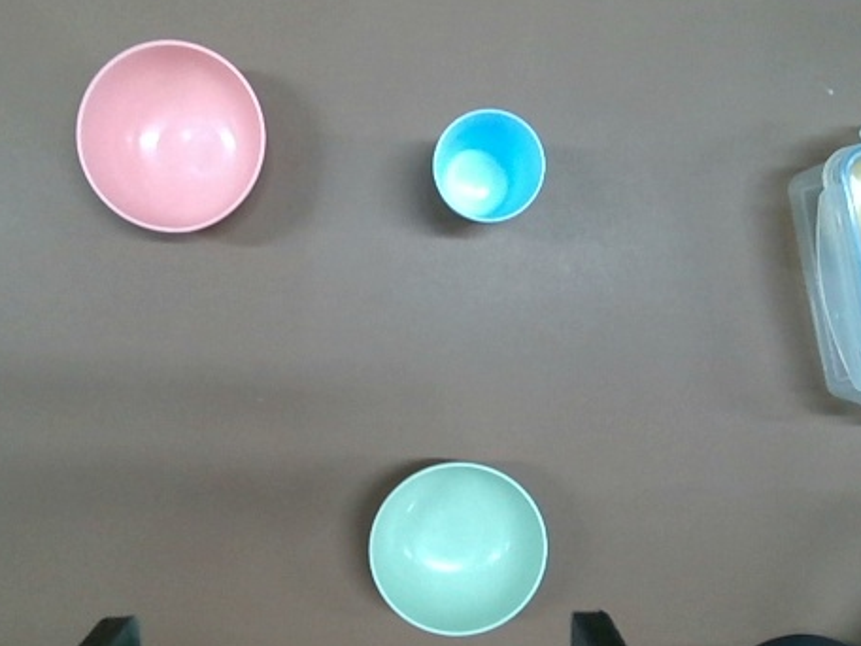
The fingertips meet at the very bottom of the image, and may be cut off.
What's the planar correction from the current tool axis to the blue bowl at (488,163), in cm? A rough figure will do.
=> 8 centimetres right / 16 centimetres up
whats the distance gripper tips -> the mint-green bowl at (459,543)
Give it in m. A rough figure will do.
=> ~0.44 metres
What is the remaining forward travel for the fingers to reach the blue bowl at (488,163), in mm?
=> ~413 millimetres
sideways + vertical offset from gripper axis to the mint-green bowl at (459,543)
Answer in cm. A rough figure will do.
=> 6 centimetres right / 14 centimetres down
